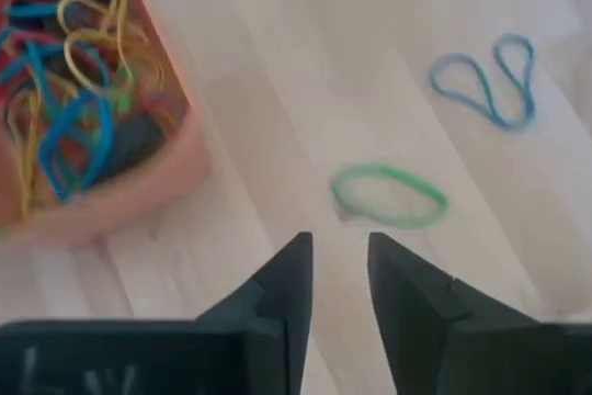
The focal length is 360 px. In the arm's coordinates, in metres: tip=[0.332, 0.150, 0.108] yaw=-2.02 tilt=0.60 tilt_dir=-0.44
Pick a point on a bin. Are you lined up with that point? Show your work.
Bin: at (69, 121)
Where the gripper would land, going straight down: (325, 270)
Offset right in the picture ≈ -0.151 m
Offset up in the picture ≈ 0.084 m
Picture right, in the arm's axes = (cos(yaw), sin(yaw)) = (cos(-2.02), sin(-2.02)) = (-0.434, -0.901)
Picture up, in the arm's axes = (-sin(yaw), cos(yaw)) = (0.901, -0.434)
Move = offset right × picture right + offset up × picture up = -0.151 × (-0.434, -0.901) + 0.084 × (0.901, -0.434) = (0.141, 0.100) m
Goal = tip + move = (0.332, 0.150) + (0.141, 0.100) = (0.473, 0.250) m
Length of the move = √(0.141² + 0.100²) = 0.173 m
Lined up (within 0.02 m)? 0.173 ≥ 0.02, so no
